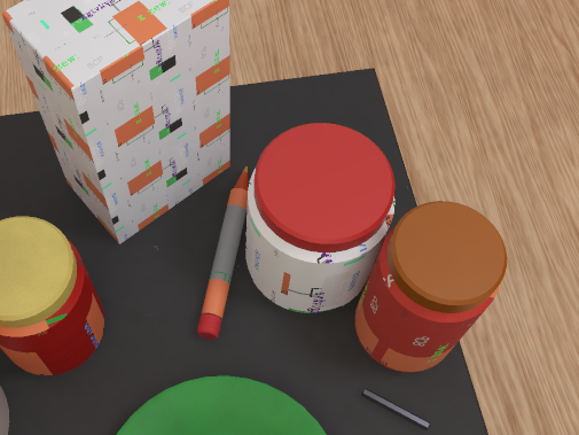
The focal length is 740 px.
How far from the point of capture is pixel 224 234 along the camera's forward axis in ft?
1.659

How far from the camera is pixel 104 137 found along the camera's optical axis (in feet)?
1.330

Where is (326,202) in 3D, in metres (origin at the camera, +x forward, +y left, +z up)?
(0.416, -0.020, 0.008)

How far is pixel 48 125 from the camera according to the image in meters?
0.457

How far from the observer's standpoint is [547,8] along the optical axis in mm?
1502

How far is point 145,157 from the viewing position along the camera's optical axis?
45.1 centimetres

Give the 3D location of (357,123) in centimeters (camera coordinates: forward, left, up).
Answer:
(57.2, -5.1, 7.2)

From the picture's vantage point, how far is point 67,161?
0.480 meters

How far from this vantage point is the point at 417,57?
1.424 m

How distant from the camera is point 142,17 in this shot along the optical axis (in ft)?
1.248

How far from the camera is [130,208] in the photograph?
48.4cm

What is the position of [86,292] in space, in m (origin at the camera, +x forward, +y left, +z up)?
(0.419, 0.116, -0.043)
